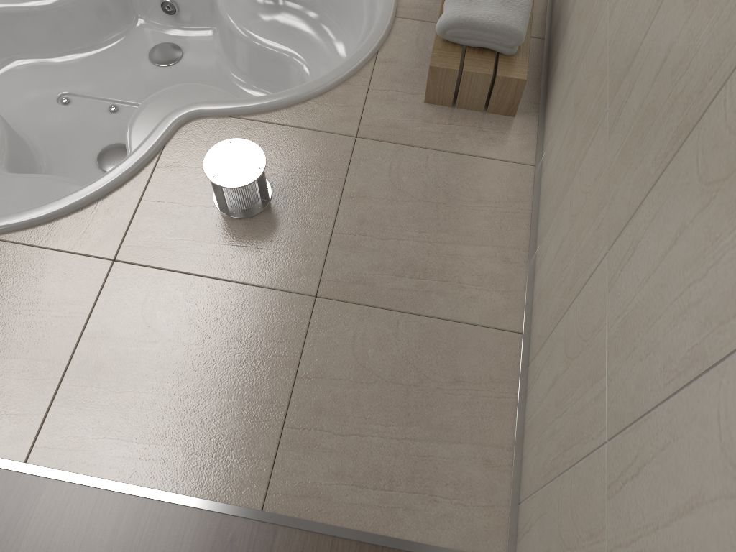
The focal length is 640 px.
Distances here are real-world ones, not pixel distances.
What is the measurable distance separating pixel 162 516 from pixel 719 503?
3.44ft

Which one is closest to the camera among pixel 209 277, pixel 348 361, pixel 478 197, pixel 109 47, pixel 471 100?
pixel 348 361

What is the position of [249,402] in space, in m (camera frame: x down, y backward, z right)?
(0.28, -1.38, -0.26)

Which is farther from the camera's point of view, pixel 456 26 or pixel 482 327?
pixel 456 26

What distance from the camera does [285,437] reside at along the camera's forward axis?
1.35 m

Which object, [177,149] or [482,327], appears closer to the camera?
[482,327]

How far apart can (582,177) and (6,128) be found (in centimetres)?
201

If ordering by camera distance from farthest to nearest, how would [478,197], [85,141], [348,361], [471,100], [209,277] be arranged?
[85,141], [471,100], [478,197], [209,277], [348,361]

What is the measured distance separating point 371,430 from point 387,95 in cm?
97

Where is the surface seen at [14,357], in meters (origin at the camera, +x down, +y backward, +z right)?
(0.18, -1.42, -0.79)

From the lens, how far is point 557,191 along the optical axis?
146 cm

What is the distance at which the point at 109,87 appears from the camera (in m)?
2.67

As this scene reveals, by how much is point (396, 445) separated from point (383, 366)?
178mm

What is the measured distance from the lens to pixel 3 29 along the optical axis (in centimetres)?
261

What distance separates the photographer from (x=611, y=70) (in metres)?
1.17

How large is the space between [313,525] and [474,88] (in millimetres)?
1177

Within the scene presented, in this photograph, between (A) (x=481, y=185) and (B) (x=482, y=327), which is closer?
(B) (x=482, y=327)

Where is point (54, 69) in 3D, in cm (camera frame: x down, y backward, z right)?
(-88, -271, -133)

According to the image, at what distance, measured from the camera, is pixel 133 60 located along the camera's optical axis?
2.74 metres

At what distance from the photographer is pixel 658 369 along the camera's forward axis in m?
0.73

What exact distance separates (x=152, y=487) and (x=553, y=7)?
70.3 inches

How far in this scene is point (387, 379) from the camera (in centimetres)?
142

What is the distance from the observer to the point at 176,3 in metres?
2.73
